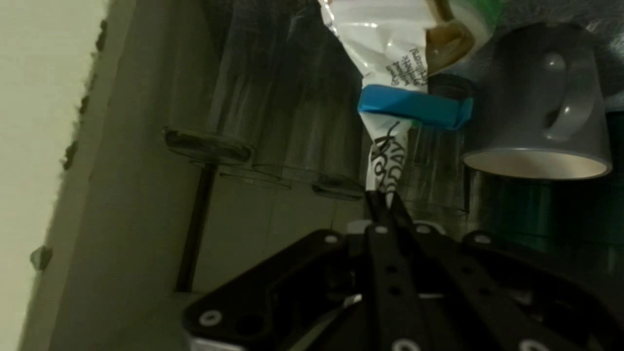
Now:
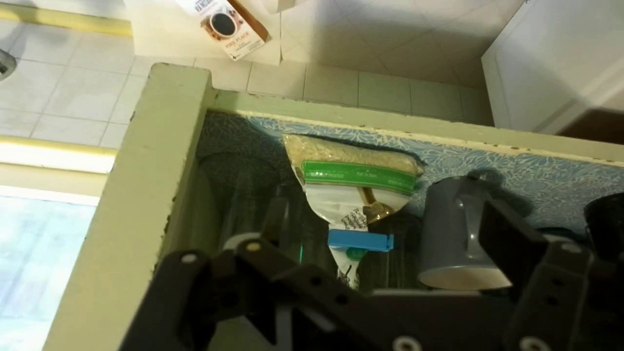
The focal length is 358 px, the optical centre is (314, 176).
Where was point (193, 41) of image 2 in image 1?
out of view
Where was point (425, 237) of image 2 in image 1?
[486, 106]
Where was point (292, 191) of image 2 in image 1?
[313, 26]
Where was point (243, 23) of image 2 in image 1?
out of view
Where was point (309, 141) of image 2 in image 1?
out of view
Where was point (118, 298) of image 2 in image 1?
[28, 145]
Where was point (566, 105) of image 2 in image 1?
out of view
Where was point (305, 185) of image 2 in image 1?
[332, 10]
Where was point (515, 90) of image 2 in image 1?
out of view
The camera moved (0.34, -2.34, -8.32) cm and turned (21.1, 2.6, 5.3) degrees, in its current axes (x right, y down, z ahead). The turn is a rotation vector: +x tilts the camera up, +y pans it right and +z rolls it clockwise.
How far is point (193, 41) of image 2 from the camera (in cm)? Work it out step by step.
Match in image 1: out of view, so can't triangulate
Depth by eye ≈ 68.1 cm
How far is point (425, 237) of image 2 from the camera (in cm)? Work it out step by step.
Match in image 1: (486, 106)
Lens distortion: small
Without the rotation = (486, 106) rotated by (-21.1, -2.6, -5.3) degrees = (464, 225)
Disparity in x = 464 - 425 = 39 px
Pixels from centre = 464 - 314 = 150 px
Depth = (focal length · move right - pixels from centre · move ahead) / disparity = (358 · 0.34 - 150 · (-8.32)) / 39 = (121.72 - (-1248)) / 39 = 1369.72 / 39 = 35.1 cm
